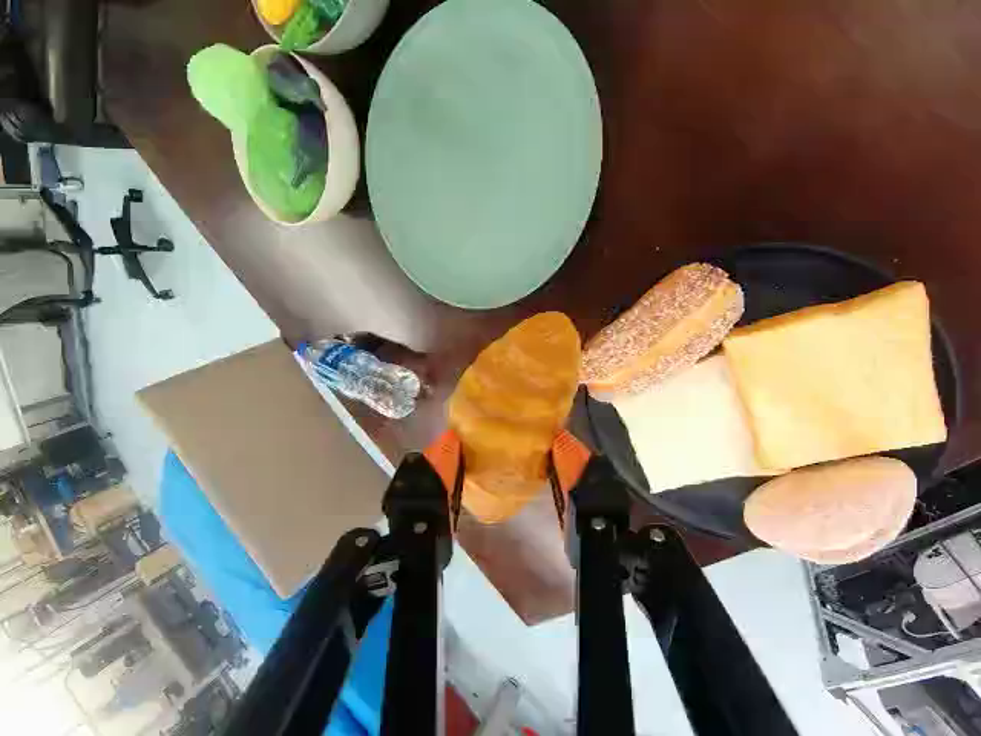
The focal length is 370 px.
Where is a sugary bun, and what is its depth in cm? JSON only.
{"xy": [669, 325], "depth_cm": 25.8}
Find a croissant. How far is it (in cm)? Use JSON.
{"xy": [515, 404], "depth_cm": 16.6}
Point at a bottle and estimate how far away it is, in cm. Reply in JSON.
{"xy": [360, 377], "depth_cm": 45.5}
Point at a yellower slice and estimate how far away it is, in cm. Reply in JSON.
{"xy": [837, 377], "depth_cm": 24.7}
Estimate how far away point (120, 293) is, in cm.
260.5
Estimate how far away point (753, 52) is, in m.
0.242
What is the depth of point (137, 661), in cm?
390.3
